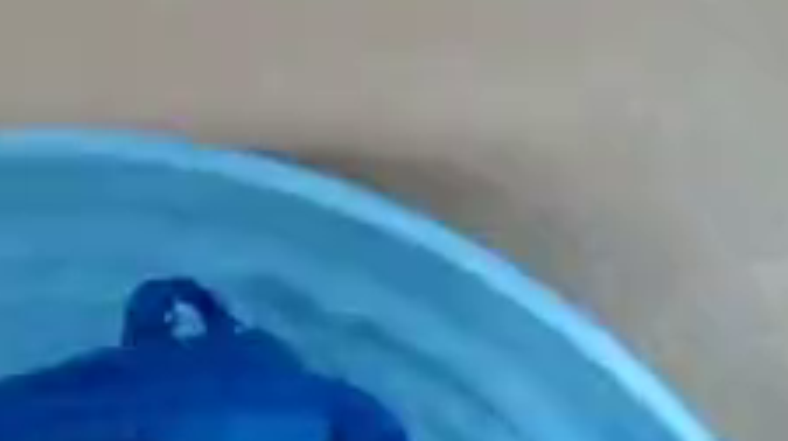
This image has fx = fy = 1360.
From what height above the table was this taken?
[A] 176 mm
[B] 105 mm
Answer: A
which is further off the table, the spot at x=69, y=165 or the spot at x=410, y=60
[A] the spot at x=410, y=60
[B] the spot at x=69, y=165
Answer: B
